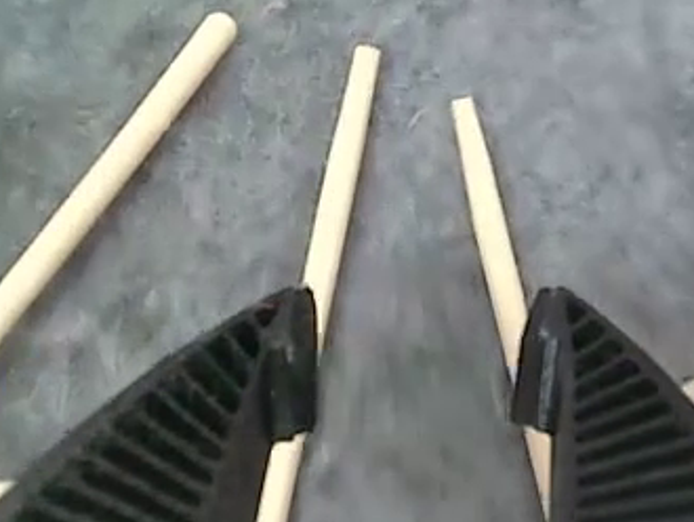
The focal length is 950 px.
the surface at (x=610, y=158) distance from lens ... 17.0 cm
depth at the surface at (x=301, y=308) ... 12.8 cm
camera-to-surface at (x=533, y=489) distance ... 17.1 cm
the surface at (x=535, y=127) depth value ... 16.9 cm
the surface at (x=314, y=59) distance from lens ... 16.5 cm
